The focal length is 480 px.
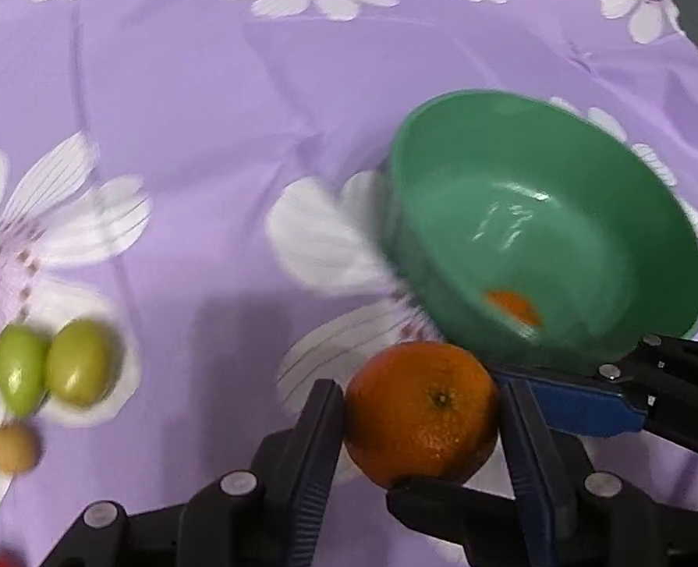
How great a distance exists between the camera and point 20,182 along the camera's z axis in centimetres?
26.8

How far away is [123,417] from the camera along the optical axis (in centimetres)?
20.8

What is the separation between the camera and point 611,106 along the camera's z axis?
21.29 inches

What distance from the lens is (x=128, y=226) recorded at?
239 millimetres

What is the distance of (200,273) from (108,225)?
0.193ft

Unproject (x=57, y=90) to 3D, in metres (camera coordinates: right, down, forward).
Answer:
(-0.251, -0.155, 0.323)

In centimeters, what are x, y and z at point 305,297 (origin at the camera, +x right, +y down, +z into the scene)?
(-2.3, 0.7, 25.0)

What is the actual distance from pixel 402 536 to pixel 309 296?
0.419 feet

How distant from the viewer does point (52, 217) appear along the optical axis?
236mm

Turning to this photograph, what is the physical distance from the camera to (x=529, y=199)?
0.330 metres

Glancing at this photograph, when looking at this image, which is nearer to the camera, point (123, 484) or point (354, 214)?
point (123, 484)

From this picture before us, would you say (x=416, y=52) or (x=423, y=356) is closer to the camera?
(x=423, y=356)

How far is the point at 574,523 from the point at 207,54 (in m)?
0.428

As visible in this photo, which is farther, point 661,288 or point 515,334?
point 661,288

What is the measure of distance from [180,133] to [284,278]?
0.145 metres

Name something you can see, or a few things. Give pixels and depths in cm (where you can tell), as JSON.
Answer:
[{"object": "purple flowered tablecloth", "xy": [191, 91], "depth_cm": 34.3}, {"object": "small orange fruit", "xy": [514, 306]}, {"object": "green bowl", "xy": [629, 225], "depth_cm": 29.6}, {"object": "small tan fruit", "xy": [14, 449]}]

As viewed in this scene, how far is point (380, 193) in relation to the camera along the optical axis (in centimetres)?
31.5

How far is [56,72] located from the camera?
13.16 inches
